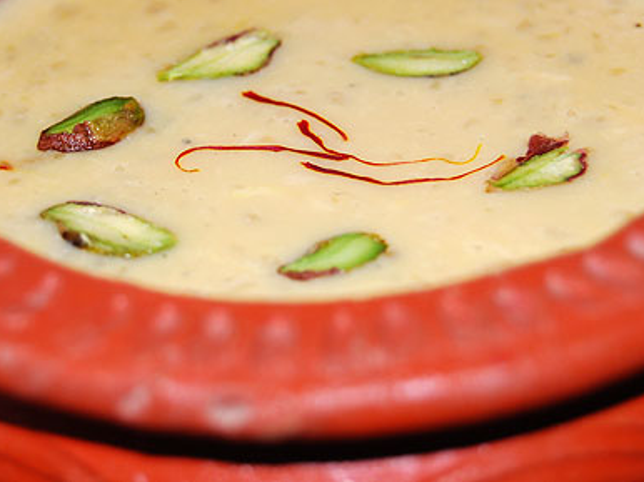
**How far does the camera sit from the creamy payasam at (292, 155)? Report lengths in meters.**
0.280 m

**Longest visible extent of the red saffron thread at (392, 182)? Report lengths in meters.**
0.024 m

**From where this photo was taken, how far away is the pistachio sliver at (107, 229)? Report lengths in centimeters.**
26.5 cm

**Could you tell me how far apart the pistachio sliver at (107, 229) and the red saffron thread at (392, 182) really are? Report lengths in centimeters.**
3.5 cm

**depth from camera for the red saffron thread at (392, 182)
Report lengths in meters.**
0.274 m

